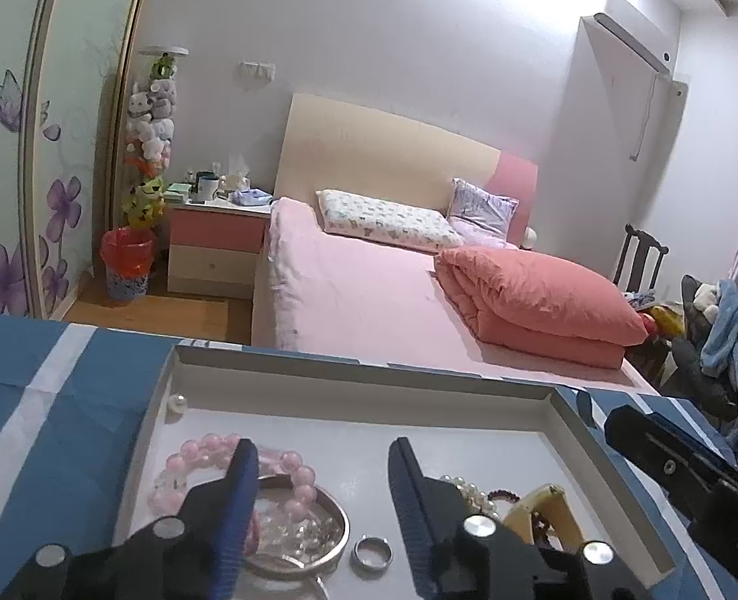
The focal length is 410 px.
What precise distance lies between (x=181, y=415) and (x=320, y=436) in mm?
95

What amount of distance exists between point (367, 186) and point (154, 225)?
3.620ft

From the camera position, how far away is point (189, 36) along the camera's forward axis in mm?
1606

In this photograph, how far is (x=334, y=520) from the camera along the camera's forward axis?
0.195m

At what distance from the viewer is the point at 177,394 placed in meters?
0.239

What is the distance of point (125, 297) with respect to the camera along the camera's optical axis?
1650mm

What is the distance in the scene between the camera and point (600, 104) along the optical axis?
2.235 meters

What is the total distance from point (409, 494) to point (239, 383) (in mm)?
201

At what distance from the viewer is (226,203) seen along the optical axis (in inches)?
69.81

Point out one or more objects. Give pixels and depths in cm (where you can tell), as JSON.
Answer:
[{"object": "silver ring", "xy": [371, 554]}, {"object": "jewelry tray", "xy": [612, 489], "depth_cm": 25.4}]

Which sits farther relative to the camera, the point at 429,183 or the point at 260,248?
the point at 429,183

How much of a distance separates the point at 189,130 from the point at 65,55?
0.862m

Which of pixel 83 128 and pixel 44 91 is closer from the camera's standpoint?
pixel 44 91

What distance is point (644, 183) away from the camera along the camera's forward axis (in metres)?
2.565

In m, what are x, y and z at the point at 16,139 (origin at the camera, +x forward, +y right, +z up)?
(0.868, -1.092, 0.573)

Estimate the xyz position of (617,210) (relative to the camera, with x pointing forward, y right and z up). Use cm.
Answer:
(261.7, 187.0, 71.9)

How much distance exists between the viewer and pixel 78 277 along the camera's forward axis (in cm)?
157.4

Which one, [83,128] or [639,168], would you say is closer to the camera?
[83,128]
